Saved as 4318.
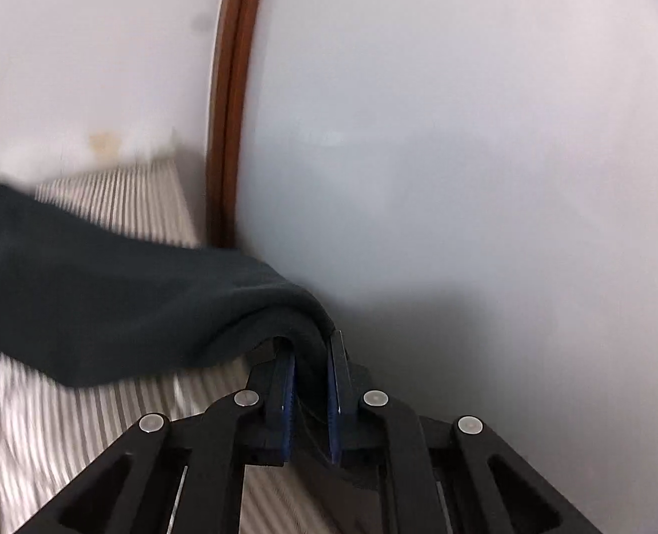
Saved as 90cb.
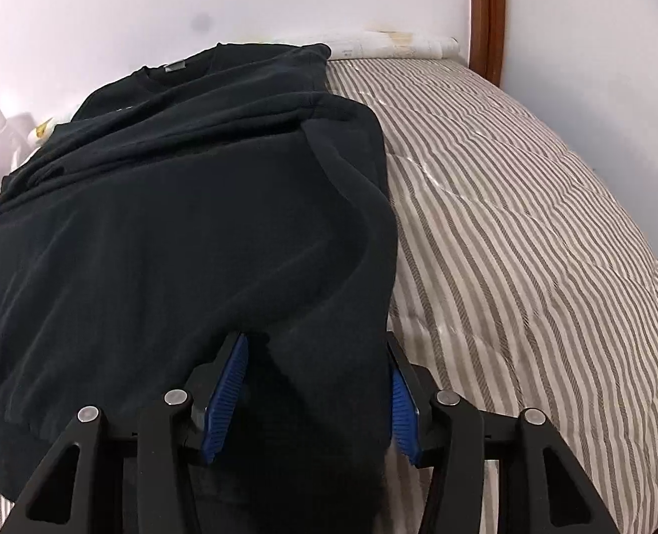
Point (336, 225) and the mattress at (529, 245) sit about 11.3 centimetres from each other.
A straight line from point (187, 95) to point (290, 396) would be 32.2 centimetres long.
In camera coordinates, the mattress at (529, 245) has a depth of 15.1 centimetres.
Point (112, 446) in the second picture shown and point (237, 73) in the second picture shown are 35.9 centimetres apart.
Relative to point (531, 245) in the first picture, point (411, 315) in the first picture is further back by 9.8 centimetres.
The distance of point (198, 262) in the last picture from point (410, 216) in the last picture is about 12.0 centimetres.
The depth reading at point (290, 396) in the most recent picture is 11.1 centimetres.
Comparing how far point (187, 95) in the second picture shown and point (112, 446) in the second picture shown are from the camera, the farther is point (187, 95) in the second picture shown.
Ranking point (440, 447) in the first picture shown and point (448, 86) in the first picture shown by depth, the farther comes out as point (448, 86) in the first picture shown.
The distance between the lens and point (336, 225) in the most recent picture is 16.0 centimetres.
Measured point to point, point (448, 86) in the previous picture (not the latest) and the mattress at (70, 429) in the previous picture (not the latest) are 37.1 centimetres apart.
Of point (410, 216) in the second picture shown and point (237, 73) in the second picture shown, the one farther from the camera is point (237, 73) in the second picture shown.
